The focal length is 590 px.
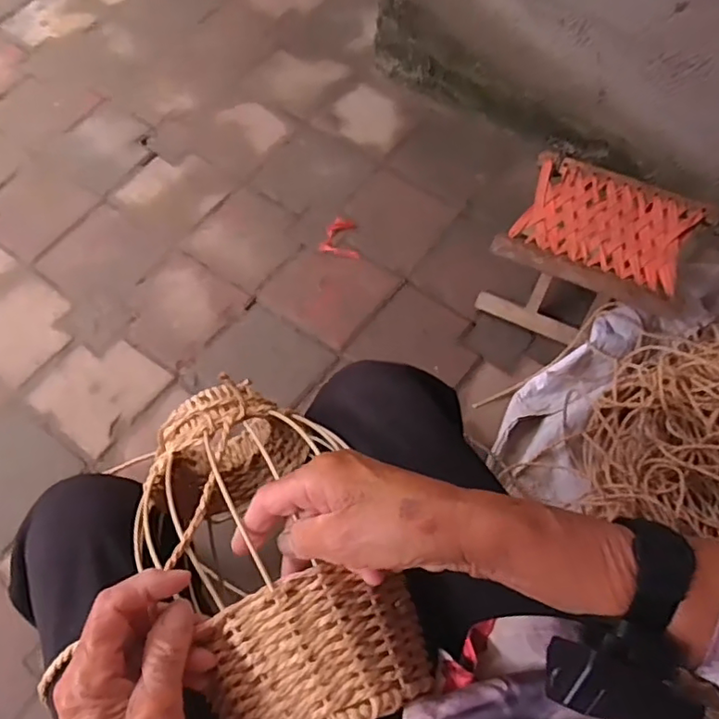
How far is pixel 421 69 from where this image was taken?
53.41 inches

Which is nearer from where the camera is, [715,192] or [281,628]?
[281,628]

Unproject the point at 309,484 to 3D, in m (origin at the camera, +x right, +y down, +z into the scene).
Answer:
(-0.027, 0.068, 0.307)

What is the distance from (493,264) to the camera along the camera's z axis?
1087 millimetres

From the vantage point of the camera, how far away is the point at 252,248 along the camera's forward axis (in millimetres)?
1171

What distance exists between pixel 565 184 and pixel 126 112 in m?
0.964

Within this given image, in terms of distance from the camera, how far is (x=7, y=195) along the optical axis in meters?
1.297

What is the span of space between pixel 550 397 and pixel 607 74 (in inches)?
23.32

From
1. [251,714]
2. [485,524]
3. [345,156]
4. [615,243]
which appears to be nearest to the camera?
[485,524]

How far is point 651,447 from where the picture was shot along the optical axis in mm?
891

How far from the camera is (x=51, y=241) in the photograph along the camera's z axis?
121.7cm

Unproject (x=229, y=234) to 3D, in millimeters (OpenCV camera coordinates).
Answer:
(-255, -231, 1191)

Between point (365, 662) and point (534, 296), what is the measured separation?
863 mm

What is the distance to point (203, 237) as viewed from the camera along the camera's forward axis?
3.925 feet

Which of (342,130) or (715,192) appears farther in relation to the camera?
(342,130)

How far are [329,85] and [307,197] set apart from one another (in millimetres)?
324

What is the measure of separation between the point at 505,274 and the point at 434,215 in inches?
9.38

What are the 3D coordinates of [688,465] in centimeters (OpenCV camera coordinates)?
(47.8, 16.1, 85.2)

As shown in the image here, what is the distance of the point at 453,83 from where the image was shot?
133.8 centimetres

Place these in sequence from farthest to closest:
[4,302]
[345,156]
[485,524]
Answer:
[345,156], [4,302], [485,524]

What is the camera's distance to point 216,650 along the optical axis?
31.8cm

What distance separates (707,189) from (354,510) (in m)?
1.148

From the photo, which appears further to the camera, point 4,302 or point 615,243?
point 4,302
